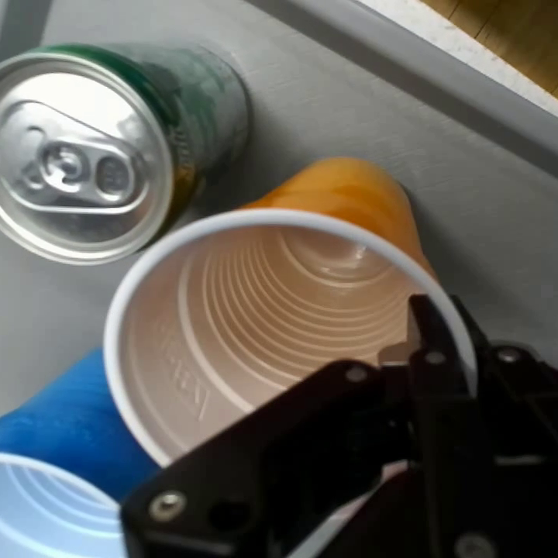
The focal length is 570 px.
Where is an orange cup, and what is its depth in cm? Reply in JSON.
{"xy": [263, 295], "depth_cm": 21.8}
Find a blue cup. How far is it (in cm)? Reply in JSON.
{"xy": [15, 498], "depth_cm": 22.7}
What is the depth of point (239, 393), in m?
0.189
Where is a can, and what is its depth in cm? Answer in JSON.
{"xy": [108, 122], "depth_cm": 14.0}
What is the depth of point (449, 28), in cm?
22.2
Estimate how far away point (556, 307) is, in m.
0.264
